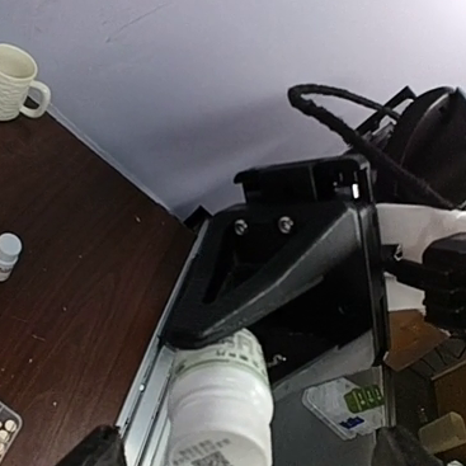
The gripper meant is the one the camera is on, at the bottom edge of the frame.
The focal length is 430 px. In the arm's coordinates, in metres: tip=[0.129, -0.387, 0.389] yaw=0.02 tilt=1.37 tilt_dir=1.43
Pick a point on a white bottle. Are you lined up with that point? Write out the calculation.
White bottle: at (219, 400)
Going straight down, the gripper lands at: (251, 450)
Gap right in the image: about -0.010 m
Gap up in the image: about 0.011 m
Image right, in the arm's axes = (cos(yaw), sin(yaw)) = (cos(0.02), sin(0.02)) = (1.000, 0.020)
Image up, in the arm's axes = (-sin(yaw), cos(yaw)) = (-0.020, 1.000)
Move = gap right * image right + gap up * image up = -0.010 * (1.000, 0.020) + 0.011 * (-0.020, 1.000) = (-0.010, 0.011) m
Target = tip + move = (0.129, -0.387) + (-0.010, 0.011) = (0.119, -0.376) m
Distance to move = sqrt((-0.010)^2 + 0.011^2) = 0.015 m
Lined up (within 0.02 m)? 0.015 < 0.02, so yes
